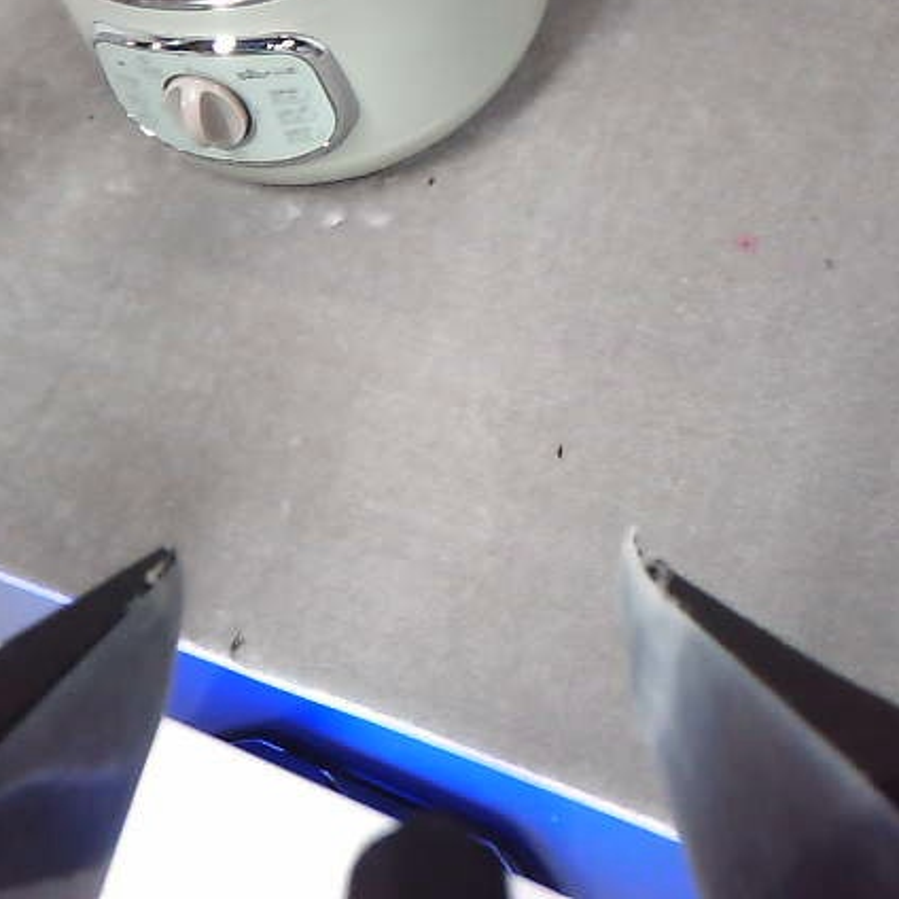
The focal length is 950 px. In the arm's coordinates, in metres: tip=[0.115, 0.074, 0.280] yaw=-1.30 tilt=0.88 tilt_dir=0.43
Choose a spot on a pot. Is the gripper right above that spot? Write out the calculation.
Pot: at (293, 28)
Where the gripper would land: (545, 804)
Gap right in the image ≈ -0.079 m
Gap up in the image ≈ 0.279 m
Image right, in the arm's axes = (cos(yaw), sin(yaw)) = (cos(-1.30), sin(-1.30)) = (0.267, -0.964)
Image up, in the arm's axes = (-sin(yaw), cos(yaw)) = (0.964, 0.267)
Move = gap right × image right + gap up × image up = -0.079 × (0.267, -0.964) + 0.279 × (0.964, 0.267) = (0.248, 0.151) m
Target = tip + move = (0.115, 0.074) + (0.248, 0.151) = (0.363, 0.225) m
Distance to move = √(0.248² + 0.151²) = 0.290 m
Lined up (within 0.02 m)? 0.290 ≥ 0.02, so no
